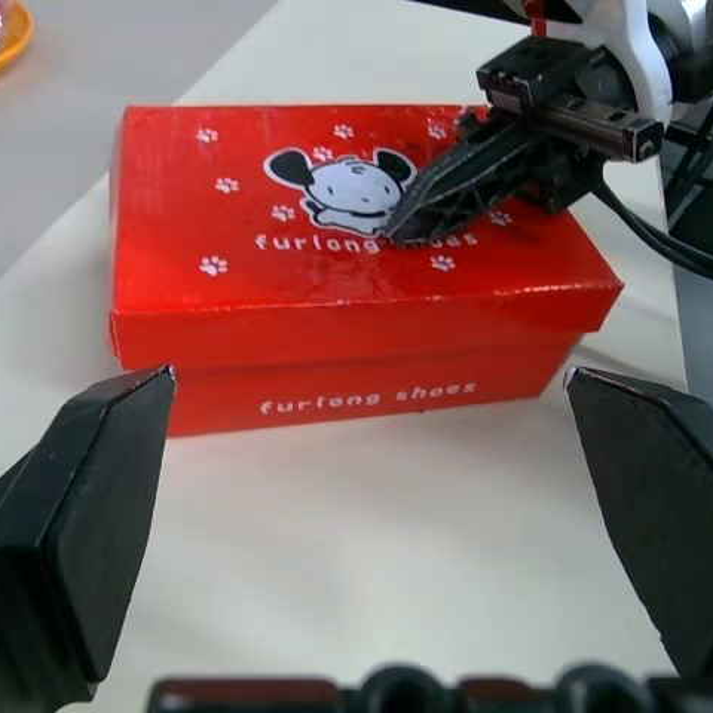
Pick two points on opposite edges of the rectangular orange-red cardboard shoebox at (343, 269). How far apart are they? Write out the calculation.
True size ≈ 19.1 cm
Edge pixels: (113, 271), (607, 267)
Apparent size = √((607 - 113)² + (271 - 267)²) = 494 px
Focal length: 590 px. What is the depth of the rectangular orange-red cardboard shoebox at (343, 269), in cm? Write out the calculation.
Distance = focal length · true size / apparent size = 590 · 19.1 / 494 = 22.8 cm
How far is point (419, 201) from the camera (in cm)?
21.9
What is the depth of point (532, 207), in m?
0.254
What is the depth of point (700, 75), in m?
0.210
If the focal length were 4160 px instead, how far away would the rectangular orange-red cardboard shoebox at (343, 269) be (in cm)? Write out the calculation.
Distance = focal length · true size / apparent size = 4160 · 19.1 / 494 = 160.8 cm
